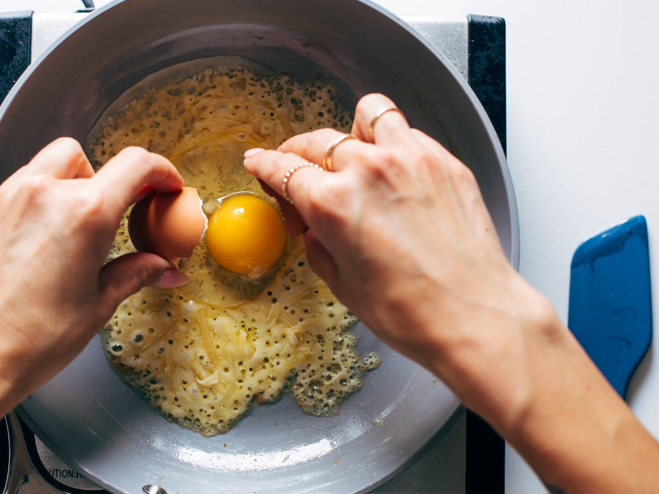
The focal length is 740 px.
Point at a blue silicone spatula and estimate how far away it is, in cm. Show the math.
Location: (613, 300)
Edge pixels: (614, 226), (614, 388)
Span in pixels = 388 - 226 = 162 px
Real span ≈ 9.0 cm
Depth = focal length · real span / span in pixels = 740 · 9.0 / 162 = 41.1 cm
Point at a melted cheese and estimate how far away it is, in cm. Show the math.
Location: (221, 306)
Edge pixels: (214, 71), (241, 414)
Span in pixels = √((241 - 214)² + (414 - 71)²) = 344 px
Real span ≈ 19.0 cm
Depth = focal length · real span / span in pixels = 740 · 19.0 / 344 = 40.9 cm
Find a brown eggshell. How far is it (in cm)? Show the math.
Location: (167, 224)
Edge pixels: (130, 237), (202, 211)
Span in pixels = √((202 - 130)² + (237 - 211)²) = 77 px
Real span ≈ 3.7 cm
Depth = focal length · real span / span in pixels = 740 · 3.7 / 77 = 35.6 cm
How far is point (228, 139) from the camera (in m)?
0.418
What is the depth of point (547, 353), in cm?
27.4
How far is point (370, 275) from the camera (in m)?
0.282
